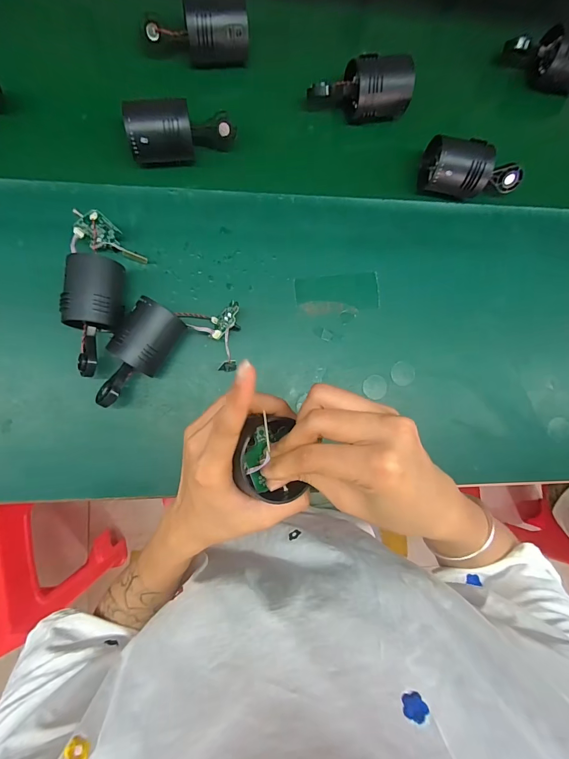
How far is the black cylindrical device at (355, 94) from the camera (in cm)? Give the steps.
Endpoints: (306, 91), (413, 91)
Physical size: about 12.5 cm
Size in the image = 413 - 306 = 107 px
Focal length: about 360 px
Depth = focal length * physical size / size in the image = 360 * 12.5 / 107 = 42.1 cm
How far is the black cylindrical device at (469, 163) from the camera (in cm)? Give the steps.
Endpoints: (419, 165), (523, 177)
Physical size: about 12.3 cm
Size in the image = sqrt((523 - 419)^2 + (177 - 165)^2) = 105 px
Depth = focal length * physical size / size in the image = 360 * 12.3 / 105 = 42.2 cm
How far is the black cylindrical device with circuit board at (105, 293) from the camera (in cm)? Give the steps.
Endpoints: (108, 219), (86, 377)
Physical size: about 16.3 cm
Size in the image = sqrt((108 - 86)^2 + (377 - 219)^2) = 160 px
Depth = focal length * physical size / size in the image = 360 * 16.3 / 160 = 36.7 cm
